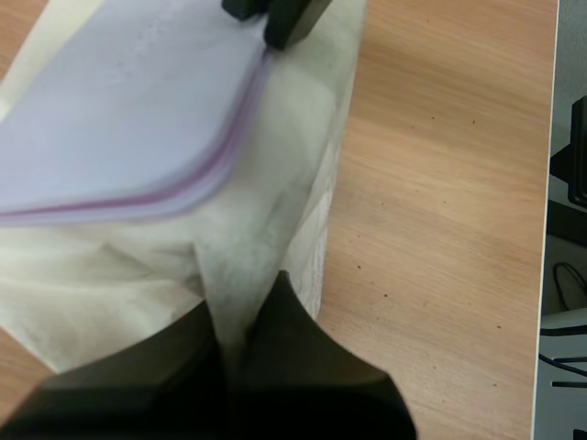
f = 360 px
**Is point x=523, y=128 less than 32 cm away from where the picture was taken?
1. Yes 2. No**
1.

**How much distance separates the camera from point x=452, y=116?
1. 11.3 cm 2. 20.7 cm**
2.

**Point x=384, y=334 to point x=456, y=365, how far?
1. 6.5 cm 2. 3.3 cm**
2.

